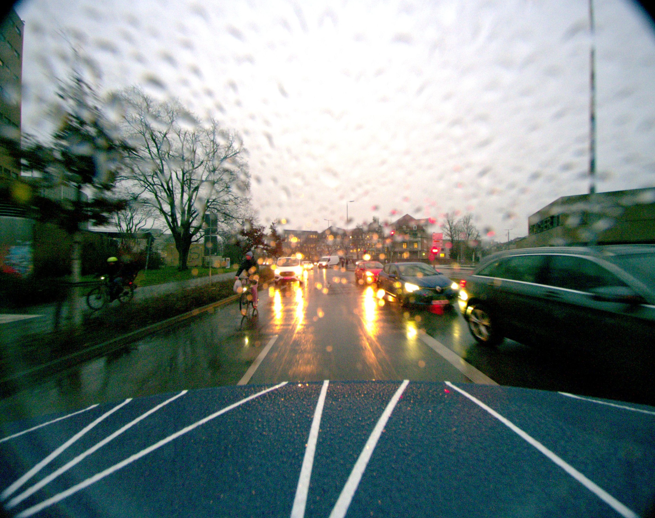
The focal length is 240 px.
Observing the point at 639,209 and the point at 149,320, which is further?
the point at 639,209

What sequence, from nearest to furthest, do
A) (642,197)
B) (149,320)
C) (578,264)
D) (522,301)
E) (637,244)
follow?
1. (578,264)
2. (522,301)
3. (149,320)
4. (642,197)
5. (637,244)

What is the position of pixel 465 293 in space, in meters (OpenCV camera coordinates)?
(2.70, 0.68, 4.63)

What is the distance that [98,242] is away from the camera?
25524mm

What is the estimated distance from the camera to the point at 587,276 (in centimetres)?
271

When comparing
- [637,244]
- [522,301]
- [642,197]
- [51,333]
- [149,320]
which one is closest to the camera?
[522,301]

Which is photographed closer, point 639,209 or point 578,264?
point 578,264

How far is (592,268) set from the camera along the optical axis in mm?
2651

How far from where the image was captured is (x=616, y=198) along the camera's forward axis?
72.8ft

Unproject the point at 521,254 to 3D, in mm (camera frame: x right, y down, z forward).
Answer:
(32882, -835, 40211)

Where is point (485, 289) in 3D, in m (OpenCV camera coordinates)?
(2.81, 0.55, 4.22)

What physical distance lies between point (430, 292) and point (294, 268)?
1114 centimetres

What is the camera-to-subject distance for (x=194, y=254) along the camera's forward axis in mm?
58236

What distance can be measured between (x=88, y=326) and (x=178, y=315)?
2149 millimetres

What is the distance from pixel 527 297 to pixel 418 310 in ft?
14.4

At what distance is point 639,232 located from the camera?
2151 cm

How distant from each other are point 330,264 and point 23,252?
1626 inches

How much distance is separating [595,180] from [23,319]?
18569 millimetres

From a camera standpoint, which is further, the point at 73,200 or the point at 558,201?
the point at 558,201

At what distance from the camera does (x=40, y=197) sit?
4.32m

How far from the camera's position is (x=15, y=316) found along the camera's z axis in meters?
7.12

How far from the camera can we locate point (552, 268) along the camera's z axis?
305cm

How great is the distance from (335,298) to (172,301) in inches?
248
